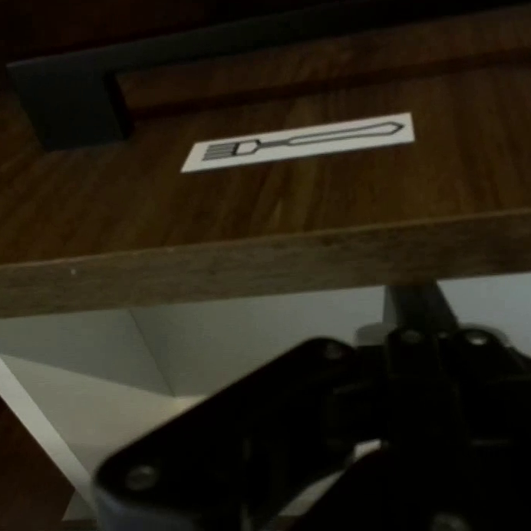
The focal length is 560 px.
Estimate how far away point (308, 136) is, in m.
0.179
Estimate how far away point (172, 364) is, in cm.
33.8
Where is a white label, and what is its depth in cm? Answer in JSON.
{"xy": [382, 130], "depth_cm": 17.1}
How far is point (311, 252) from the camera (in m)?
0.139
